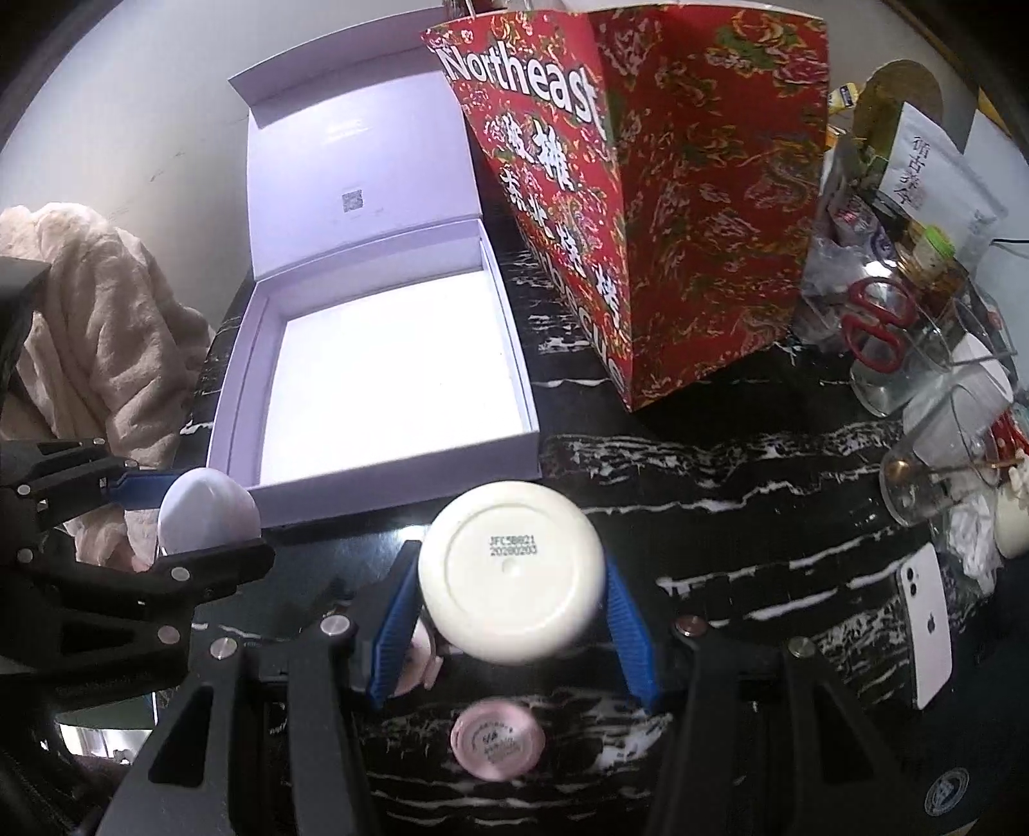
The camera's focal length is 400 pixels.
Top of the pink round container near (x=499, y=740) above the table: 2.3 centimetres
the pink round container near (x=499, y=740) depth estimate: 16.5 centimetres
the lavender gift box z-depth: 30.5 centimetres
